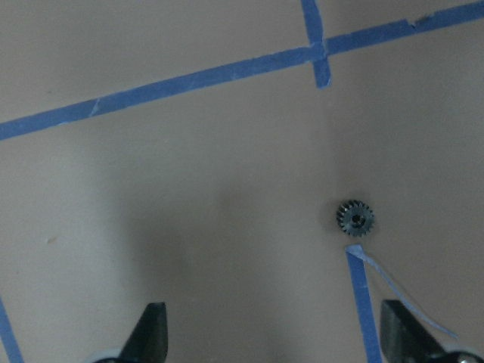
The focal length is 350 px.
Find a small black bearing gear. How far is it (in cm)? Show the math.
Position in the image: (355, 217)
Endpoints: (336, 218), (373, 218)
Apparent size = 373 - 336 = 37 px
True size: about 2.3 cm
Depth = focal length * true size / apparent size = 350 * 2.3 / 37 = 21.8 cm
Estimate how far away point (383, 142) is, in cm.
21.8
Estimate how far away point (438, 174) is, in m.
0.221
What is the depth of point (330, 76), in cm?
21.2
